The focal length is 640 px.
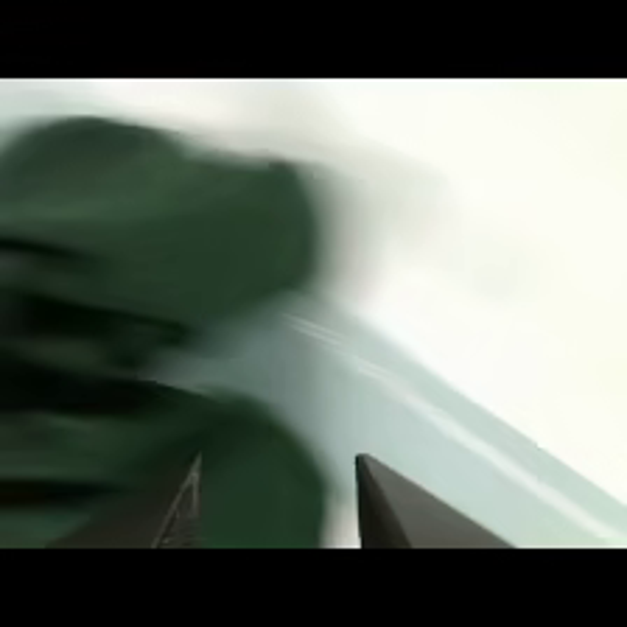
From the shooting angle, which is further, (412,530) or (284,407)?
(284,407)

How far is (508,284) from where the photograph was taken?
330 millimetres

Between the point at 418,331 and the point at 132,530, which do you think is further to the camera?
the point at 418,331

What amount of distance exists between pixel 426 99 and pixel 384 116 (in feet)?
0.07

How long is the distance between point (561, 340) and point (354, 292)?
0.11 meters

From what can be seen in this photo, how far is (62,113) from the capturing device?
37.2 centimetres

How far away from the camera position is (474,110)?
0.32 meters

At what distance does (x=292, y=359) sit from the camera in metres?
0.35

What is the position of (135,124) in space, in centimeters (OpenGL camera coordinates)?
(-7.7, 12.6, -36.2)

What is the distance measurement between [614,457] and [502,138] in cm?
17.2

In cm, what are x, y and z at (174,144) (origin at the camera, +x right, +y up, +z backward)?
(-5.3, 11.2, -35.2)

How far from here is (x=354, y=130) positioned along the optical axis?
335mm

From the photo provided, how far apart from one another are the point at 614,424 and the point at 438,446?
88 mm

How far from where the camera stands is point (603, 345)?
1.062ft

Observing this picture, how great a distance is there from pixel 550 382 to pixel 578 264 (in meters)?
0.06

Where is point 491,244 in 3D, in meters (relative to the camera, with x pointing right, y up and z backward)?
(0.112, 0.053, -0.329)

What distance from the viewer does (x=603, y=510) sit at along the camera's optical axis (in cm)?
33.8

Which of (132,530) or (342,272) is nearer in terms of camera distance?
(132,530)

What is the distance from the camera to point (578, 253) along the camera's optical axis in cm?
32.0

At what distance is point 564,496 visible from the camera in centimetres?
34.2

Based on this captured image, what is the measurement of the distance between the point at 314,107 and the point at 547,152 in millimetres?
119
